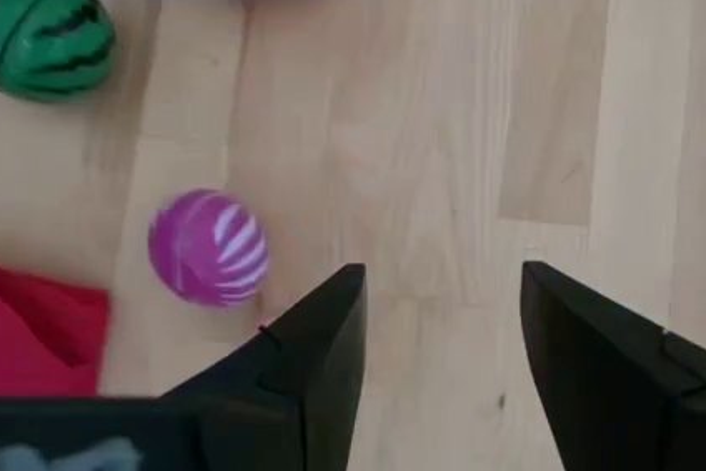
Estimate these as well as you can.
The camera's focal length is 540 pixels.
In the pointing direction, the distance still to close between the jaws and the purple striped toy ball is 10 cm.
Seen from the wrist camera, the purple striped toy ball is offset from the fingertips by 9 cm to the left.
